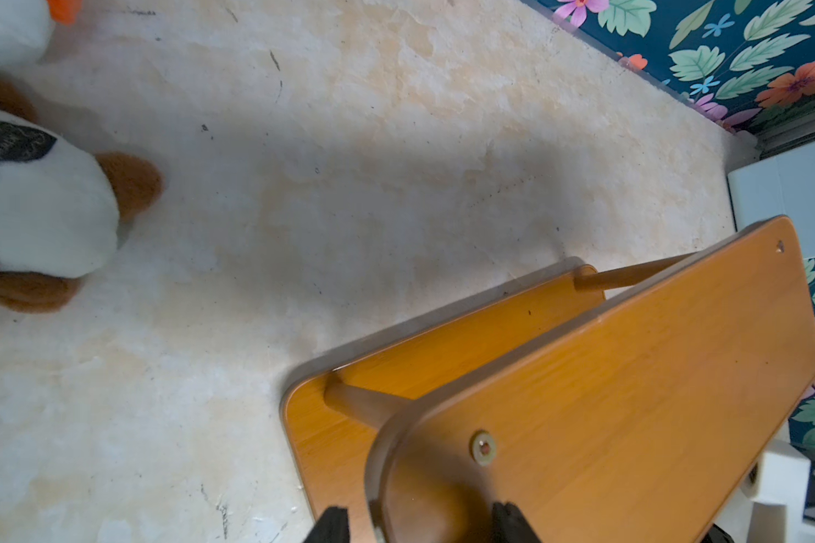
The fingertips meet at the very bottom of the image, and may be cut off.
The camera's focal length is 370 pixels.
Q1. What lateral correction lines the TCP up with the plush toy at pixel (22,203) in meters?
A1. Left 0.152 m.

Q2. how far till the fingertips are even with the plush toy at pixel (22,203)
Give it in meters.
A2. 0.080 m.

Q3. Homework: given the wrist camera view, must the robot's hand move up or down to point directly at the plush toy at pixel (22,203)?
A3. Up.

